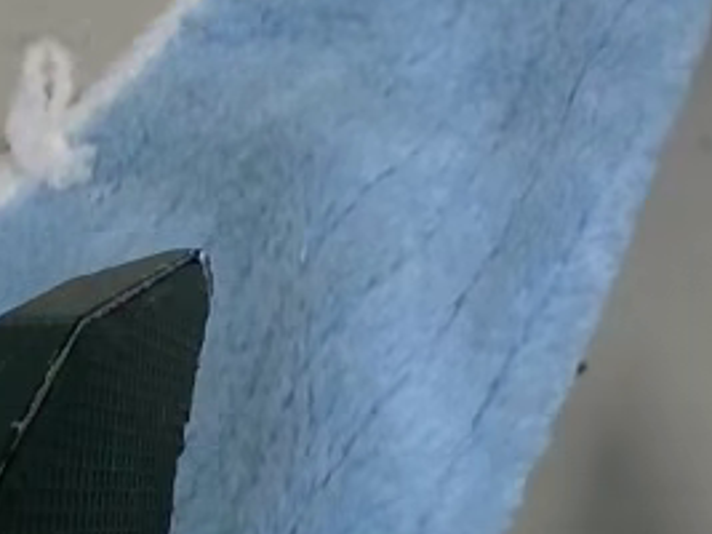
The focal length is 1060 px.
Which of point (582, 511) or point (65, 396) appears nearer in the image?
point (65, 396)

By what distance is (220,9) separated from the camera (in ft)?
0.701

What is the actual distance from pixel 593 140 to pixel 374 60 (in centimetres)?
4.5

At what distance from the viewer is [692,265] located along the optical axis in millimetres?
164

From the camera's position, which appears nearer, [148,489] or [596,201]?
[148,489]

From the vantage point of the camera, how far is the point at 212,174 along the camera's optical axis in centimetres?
18.5

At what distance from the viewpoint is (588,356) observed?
0.513 ft

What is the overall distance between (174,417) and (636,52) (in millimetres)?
128

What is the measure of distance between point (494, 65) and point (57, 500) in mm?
139

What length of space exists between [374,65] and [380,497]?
0.282 feet

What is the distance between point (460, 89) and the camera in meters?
0.189

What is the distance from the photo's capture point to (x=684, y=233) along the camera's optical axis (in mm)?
168

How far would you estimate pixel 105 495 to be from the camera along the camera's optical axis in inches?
3.16

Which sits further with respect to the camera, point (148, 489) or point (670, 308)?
point (670, 308)

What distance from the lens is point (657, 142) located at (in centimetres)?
17.9

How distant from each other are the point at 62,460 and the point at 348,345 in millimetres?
85

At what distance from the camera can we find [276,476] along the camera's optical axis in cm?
14.5

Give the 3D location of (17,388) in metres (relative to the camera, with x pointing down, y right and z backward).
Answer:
(0.008, -0.022, -0.073)

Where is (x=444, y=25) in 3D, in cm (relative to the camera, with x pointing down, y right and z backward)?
(-4.7, 1.7, -20.0)

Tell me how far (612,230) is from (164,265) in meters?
0.093

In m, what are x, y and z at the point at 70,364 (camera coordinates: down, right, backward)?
(0.007, -0.019, -0.076)
